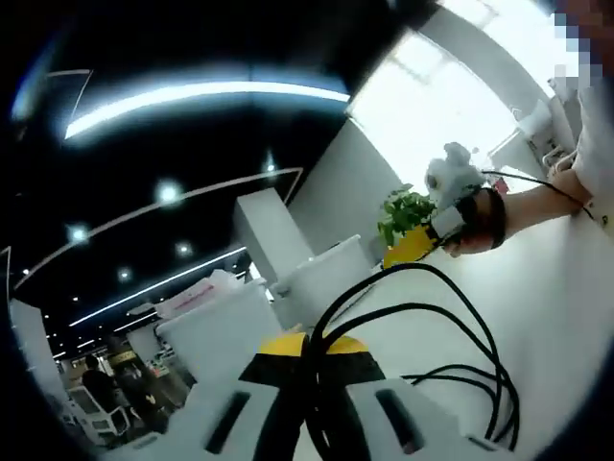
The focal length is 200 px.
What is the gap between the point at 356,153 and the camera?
277.6cm

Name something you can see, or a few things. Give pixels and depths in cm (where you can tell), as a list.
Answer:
- black data cable (465, 327)
- white desktop (556, 307)
- plant (402, 208): 90.0 cm

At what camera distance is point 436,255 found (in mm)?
646

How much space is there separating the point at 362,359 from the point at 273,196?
3.384 meters

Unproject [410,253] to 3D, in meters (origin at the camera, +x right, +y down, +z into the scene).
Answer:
(0.095, 0.019, 0.184)

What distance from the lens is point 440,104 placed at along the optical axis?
5.286 ft

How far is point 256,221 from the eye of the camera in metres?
2.963

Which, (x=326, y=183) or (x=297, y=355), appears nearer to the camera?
(x=297, y=355)

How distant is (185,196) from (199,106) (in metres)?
1.252

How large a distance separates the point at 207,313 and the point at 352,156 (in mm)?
2862

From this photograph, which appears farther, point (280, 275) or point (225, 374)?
point (280, 275)

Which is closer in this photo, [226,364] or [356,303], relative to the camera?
[226,364]

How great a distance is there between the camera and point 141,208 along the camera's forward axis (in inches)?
76.18

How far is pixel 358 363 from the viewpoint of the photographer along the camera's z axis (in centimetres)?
6.8

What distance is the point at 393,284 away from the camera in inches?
26.82

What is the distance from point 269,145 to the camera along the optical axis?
108.75 inches

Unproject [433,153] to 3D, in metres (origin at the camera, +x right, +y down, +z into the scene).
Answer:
(1.397, -0.952, 1.947)

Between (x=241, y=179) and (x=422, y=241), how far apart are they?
9.982 ft
